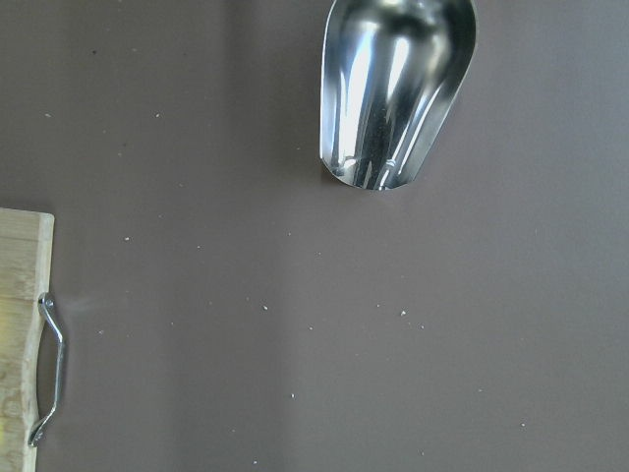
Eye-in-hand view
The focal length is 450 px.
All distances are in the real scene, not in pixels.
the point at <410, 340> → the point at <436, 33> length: 21.1 centimetres
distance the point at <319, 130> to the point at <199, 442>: 25.1 centimetres
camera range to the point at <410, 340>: 33.3 centimetres
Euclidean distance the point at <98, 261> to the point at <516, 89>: 33.2 centimetres
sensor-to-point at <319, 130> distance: 33.2 centimetres
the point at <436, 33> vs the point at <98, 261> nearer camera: The point at <436, 33>
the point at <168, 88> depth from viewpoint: 33.7 centimetres
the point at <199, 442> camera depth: 34.4 centimetres
